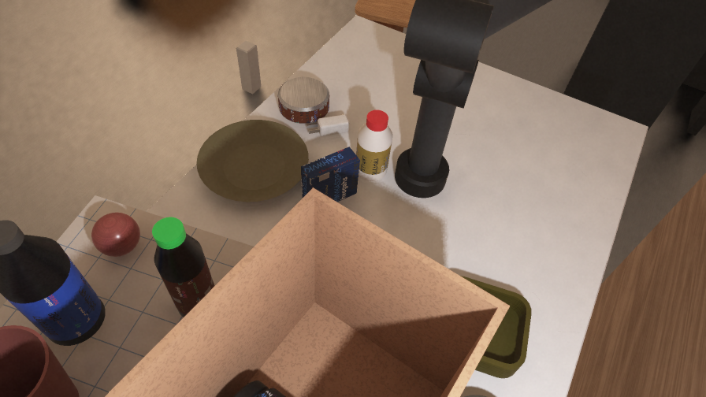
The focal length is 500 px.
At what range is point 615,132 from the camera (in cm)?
86.4

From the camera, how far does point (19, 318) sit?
60.2cm

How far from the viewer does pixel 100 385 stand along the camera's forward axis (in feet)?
1.839

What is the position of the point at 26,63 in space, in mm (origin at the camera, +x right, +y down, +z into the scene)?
(-1475, -610, 2276)

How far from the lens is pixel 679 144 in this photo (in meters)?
2.198

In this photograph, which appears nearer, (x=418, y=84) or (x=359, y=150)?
(x=418, y=84)

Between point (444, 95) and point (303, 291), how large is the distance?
285 millimetres

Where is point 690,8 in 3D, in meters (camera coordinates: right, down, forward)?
(1.001, -0.564, 1.495)

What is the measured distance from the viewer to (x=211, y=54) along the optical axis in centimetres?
239.0

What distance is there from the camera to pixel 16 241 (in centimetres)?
46.3

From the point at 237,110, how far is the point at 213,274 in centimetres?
162.0

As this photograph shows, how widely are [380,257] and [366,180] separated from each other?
314 millimetres

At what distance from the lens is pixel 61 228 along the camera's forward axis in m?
1.756

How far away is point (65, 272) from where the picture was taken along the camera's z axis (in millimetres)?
513

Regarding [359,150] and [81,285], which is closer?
[81,285]

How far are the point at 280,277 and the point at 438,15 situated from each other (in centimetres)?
28.0

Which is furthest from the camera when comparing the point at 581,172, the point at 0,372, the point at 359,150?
the point at 581,172

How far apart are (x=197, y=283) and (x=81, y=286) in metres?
0.125

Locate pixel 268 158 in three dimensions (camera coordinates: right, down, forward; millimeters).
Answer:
(-130, -61, 776)

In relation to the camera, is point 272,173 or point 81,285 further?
point 272,173

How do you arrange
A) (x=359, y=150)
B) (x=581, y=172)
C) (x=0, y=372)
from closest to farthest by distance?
(x=0, y=372) < (x=359, y=150) < (x=581, y=172)

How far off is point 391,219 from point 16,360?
0.470m

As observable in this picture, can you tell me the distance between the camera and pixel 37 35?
2.405 metres
